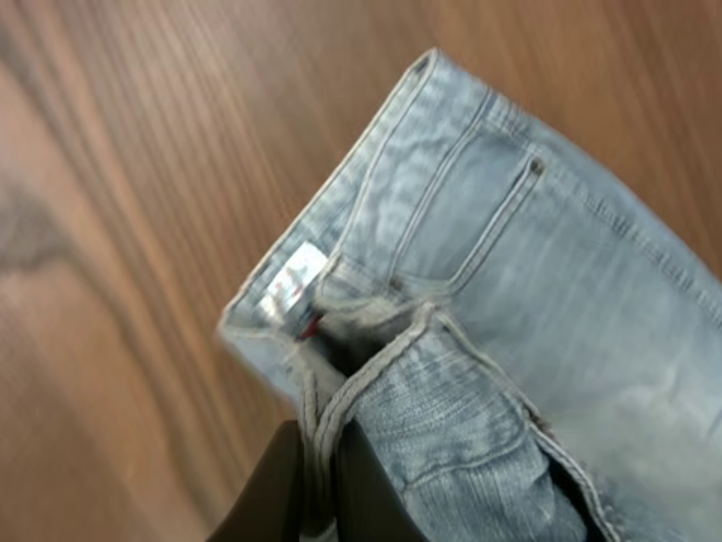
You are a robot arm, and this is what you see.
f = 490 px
### How far is the point at (178, 429) from me, looking through this camera in cm?
26.2

### How far is the point at (119, 413) from me, looking through this camera in cm?
25.2

### How far is the point at (617, 32) from me, looking through this camera in cm?
31.9

### How far is the point at (232, 398) from me, looking through this camera in cm?
26.9

### How far is the point at (286, 178) from me, looking through this camera in cm?
26.5

